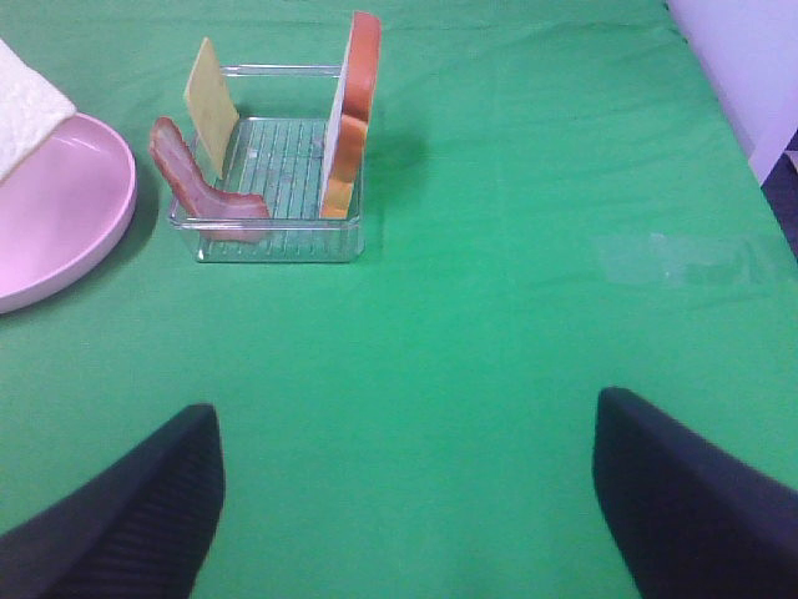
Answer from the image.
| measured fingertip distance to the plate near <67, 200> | 0.439 meters |
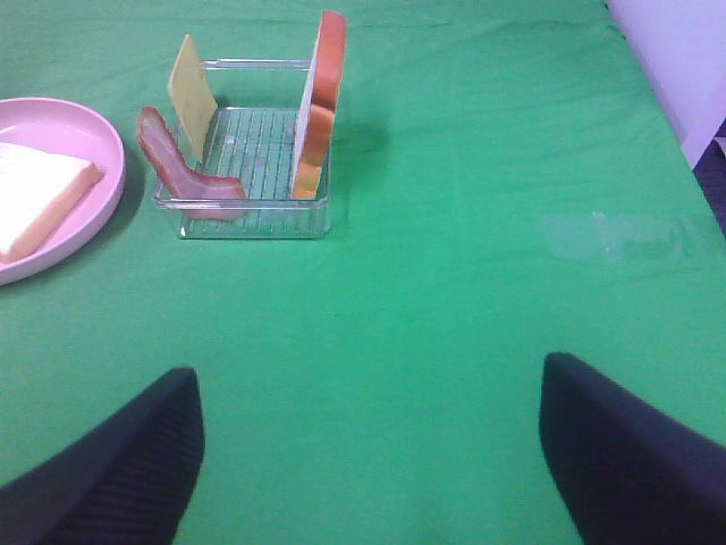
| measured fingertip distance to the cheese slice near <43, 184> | 0.436 meters |
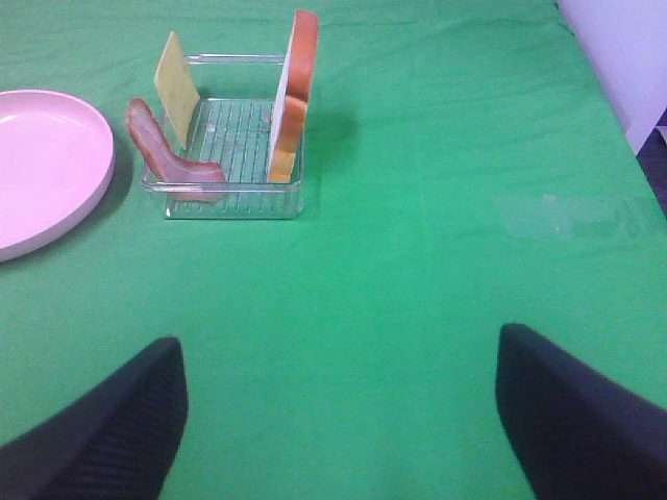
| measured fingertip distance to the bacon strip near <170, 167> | 0.385 meters |
